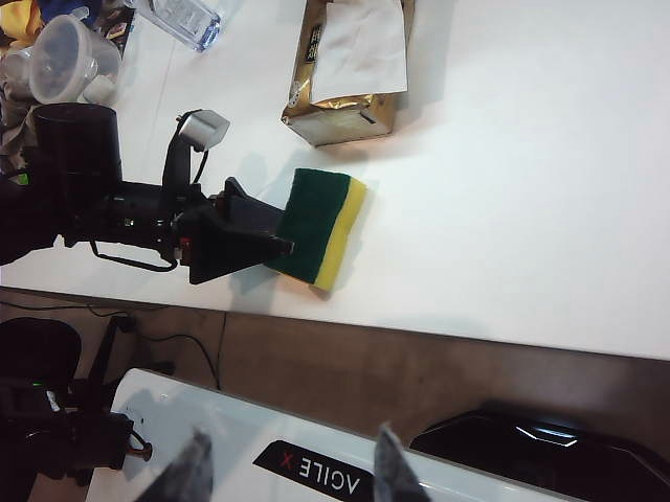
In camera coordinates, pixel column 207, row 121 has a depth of 38.3 cm.
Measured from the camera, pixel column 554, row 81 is 35.4 cm away.
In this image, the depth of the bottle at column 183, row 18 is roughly 66.1 cm.
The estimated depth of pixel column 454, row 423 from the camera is 106.2 cm.
